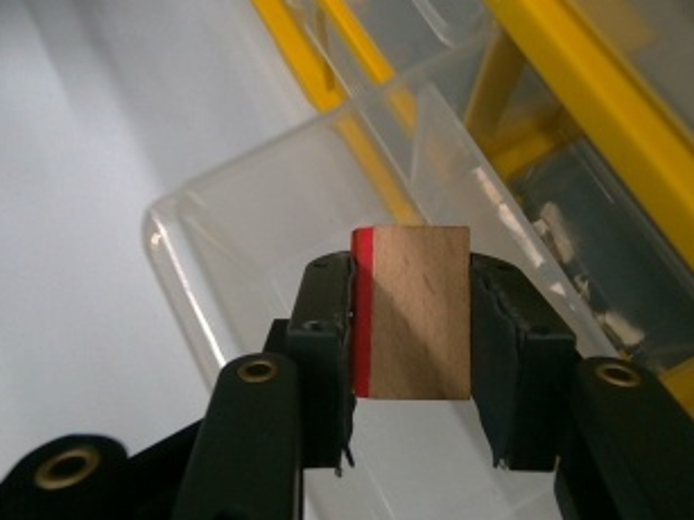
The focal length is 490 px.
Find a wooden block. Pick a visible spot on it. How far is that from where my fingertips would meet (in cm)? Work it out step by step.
Where the fingertips would meet: pixel (397, 284), depth ≈ 11.2 cm
Wooden block: pixel (410, 295), depth ≈ 8.3 cm
Ahead = object depth - fingertip depth = 8.3 - 11.2 = -2.9 cm
Right of the fingertips ≈ 0.0 cm
Down from the fingertips ≈ 0.0 cm
Distance = sqrt(ahead^2 + right^2 + down^2) = sqrt((-2.9)^2 + 0.0^2 + 0.0^2) = 2.9 cm
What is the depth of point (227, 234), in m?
0.135
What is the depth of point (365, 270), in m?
0.085
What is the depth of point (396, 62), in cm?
20.3
